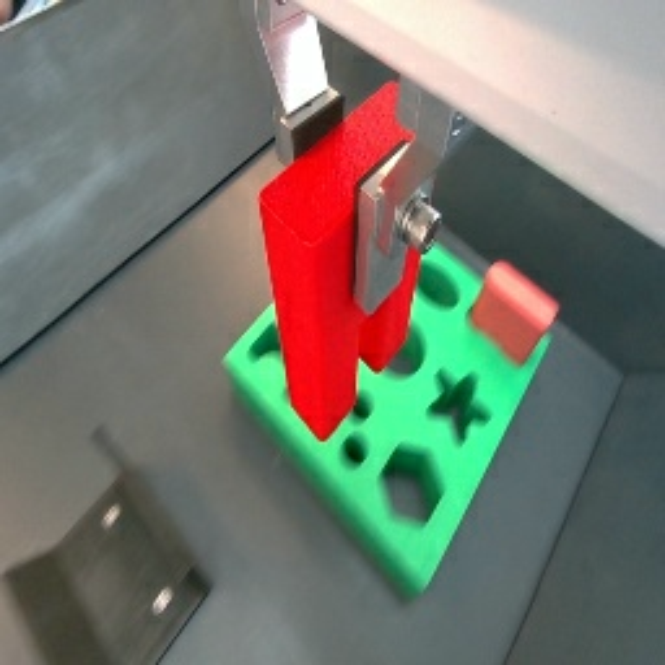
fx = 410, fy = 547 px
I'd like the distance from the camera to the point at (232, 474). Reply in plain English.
Relative to the camera, the point at (232, 474) sits at a depth of 0.389 m.
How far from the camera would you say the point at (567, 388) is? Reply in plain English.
The distance from the camera to the point at (567, 388) is 0.438 m.
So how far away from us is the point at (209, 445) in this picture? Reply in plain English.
The point at (209, 445) has a depth from the camera of 0.400 m.
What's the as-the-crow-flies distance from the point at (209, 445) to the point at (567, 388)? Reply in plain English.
The point at (209, 445) and the point at (567, 388) are 0.383 m apart.
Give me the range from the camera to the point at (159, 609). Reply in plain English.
The point at (159, 609) lies at roughly 0.335 m from the camera.
